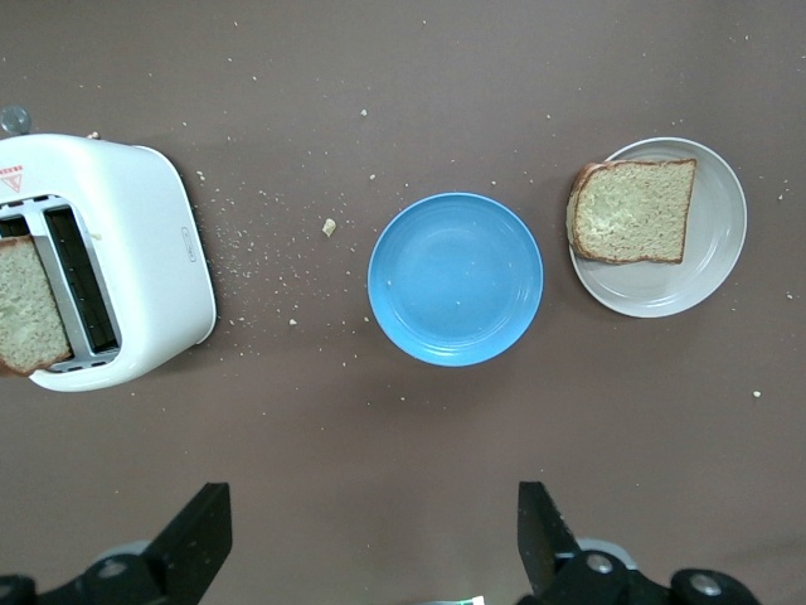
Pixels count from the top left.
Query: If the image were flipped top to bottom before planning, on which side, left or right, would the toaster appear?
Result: left
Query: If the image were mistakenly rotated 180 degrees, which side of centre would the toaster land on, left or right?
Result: right
